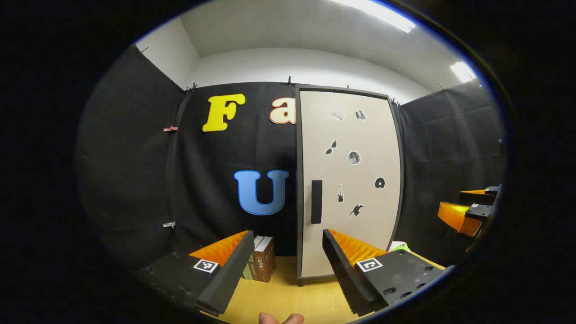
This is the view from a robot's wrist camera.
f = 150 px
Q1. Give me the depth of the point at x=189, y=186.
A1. Depth: 74.1 cm.

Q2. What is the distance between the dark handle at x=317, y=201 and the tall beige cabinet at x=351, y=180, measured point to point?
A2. They're about 13.3 cm apart.

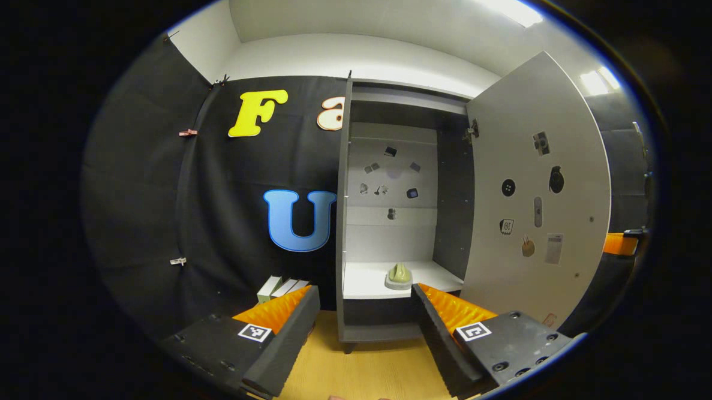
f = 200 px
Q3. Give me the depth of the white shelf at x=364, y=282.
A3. Depth: 53.0 cm.

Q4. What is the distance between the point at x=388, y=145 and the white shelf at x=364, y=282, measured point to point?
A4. They're about 61.0 cm apart.

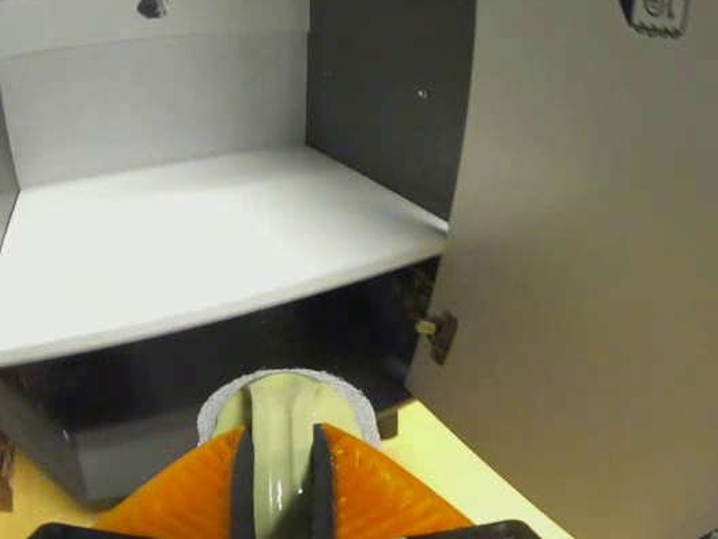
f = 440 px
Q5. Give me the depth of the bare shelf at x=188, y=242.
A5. Depth: 31.4 cm.

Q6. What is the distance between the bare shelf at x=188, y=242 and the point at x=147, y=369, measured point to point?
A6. They're about 20.5 cm apart.

